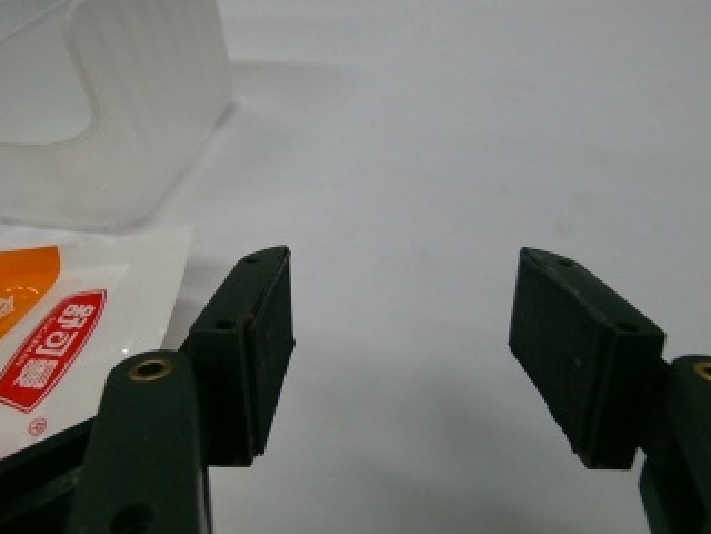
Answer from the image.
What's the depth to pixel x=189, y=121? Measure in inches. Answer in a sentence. From where the picture was taken, pixel x=189, y=121 is about 9.7 inches away.
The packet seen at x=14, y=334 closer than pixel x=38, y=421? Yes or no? No
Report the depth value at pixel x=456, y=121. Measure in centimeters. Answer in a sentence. Measured from the camera, pixel x=456, y=121 is 25.5 centimeters away.
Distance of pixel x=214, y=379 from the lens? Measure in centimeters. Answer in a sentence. The depth of pixel x=214, y=379 is 7.3 centimeters.
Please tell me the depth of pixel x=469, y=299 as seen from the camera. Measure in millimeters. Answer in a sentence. The range from the camera to pixel x=469, y=299 is 179 millimeters.
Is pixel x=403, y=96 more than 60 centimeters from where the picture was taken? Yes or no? No
